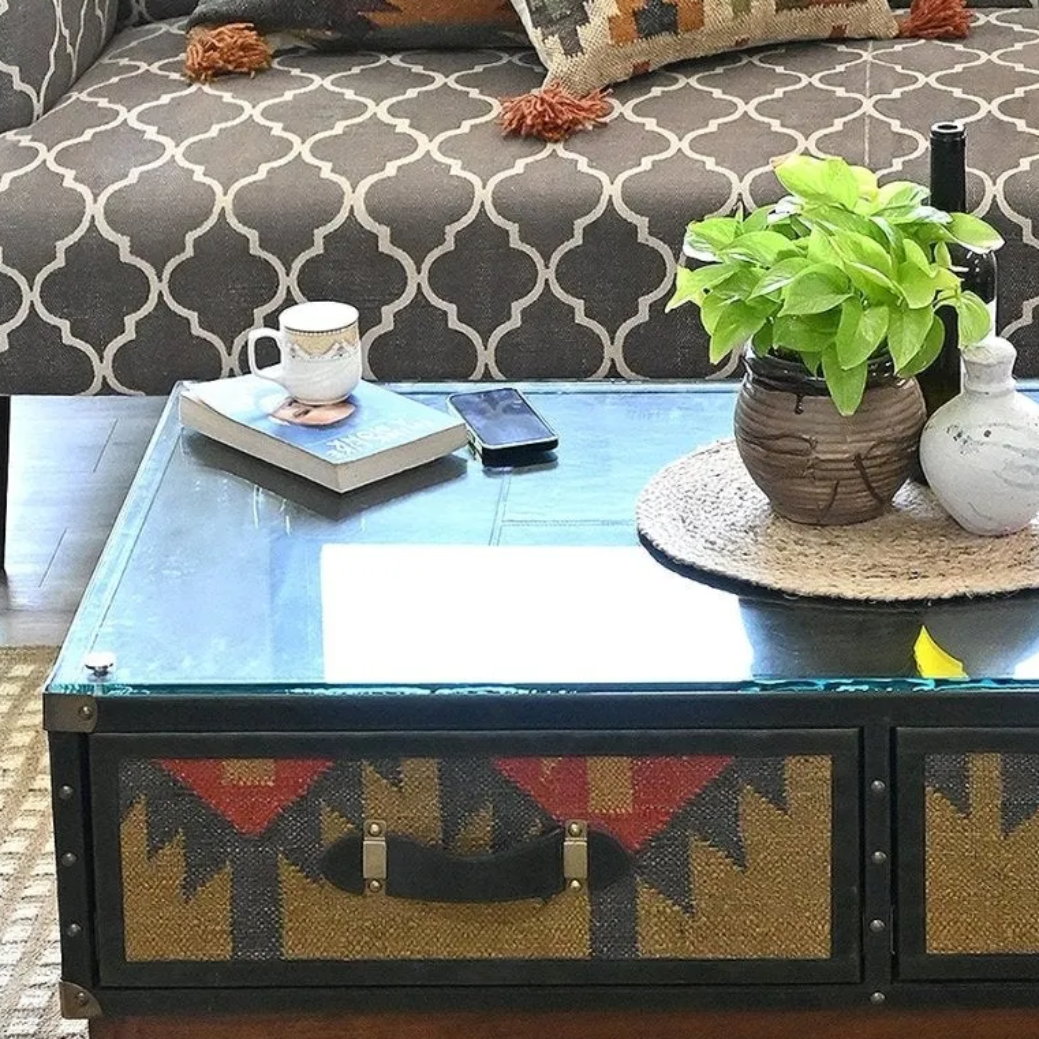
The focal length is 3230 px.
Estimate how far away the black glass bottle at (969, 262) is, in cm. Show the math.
Endpoints: (953, 120), (942, 405)
Actual size ~ 21.5 cm
Apparent size = sqrt((953 - 942)**2 + (405 - 120)**2) = 285 px
Distance from the camera = focal length * actual size / apparent size = 3230 * 21.5 / 285 = 243.7 cm
